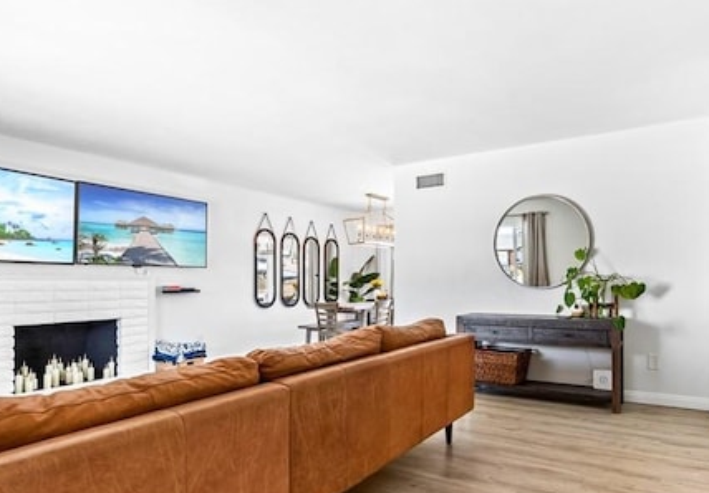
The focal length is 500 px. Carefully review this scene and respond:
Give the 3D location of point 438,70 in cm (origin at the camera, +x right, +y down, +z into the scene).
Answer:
(53, -110, 317)

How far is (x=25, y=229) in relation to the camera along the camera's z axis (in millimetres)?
4673

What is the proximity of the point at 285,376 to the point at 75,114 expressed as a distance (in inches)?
128

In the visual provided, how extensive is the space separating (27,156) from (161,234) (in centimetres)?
149

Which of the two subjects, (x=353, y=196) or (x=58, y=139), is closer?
(x=58, y=139)

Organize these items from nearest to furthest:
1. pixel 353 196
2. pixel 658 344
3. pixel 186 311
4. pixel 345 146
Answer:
pixel 658 344
pixel 345 146
pixel 186 311
pixel 353 196

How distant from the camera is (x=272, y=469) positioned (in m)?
1.71

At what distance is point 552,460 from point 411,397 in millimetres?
1002

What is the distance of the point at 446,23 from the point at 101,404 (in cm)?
230

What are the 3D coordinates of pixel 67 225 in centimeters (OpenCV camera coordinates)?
(-273, -19, 500)

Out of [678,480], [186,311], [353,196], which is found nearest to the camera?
[678,480]

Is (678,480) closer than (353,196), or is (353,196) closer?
(678,480)

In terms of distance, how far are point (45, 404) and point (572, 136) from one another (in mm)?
4486

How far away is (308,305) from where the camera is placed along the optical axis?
8.06 metres

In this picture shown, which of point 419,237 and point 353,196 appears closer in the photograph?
point 419,237

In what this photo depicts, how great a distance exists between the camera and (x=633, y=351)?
416 centimetres

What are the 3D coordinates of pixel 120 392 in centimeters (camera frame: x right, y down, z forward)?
(-65, 41, 142)

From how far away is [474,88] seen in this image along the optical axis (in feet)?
11.3

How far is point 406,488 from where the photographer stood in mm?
2468

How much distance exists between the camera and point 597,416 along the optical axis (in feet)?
12.1

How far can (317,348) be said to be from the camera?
2.14m

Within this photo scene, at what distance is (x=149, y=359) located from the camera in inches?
215

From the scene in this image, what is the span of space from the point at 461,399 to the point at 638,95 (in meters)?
2.50
